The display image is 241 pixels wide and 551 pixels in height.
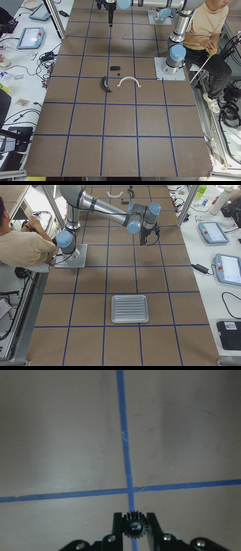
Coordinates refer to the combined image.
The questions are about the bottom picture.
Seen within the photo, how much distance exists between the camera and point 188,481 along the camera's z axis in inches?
11.48

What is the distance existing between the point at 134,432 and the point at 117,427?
0.03 metres

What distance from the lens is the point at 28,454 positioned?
27.3cm

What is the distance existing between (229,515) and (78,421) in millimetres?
304

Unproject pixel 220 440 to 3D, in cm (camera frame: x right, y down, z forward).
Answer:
(15.5, -3.1, 27.5)

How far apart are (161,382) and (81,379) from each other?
11.4 cm

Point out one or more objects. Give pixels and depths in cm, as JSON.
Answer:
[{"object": "gear", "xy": [132, 527], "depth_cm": 13.5}]

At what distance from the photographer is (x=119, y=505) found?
30.0cm

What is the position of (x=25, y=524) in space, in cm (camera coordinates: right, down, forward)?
(-16.8, 11.1, 30.5)

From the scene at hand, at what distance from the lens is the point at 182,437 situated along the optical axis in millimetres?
272

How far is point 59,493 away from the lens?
0.29 m

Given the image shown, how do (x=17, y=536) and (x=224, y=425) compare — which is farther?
(x=17, y=536)

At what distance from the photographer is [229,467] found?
28.7 cm

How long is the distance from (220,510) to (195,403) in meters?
0.19

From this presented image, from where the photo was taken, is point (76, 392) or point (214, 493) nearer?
point (76, 392)

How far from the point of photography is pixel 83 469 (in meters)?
0.28

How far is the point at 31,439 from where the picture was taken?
0.27 meters

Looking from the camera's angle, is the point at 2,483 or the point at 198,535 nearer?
the point at 2,483
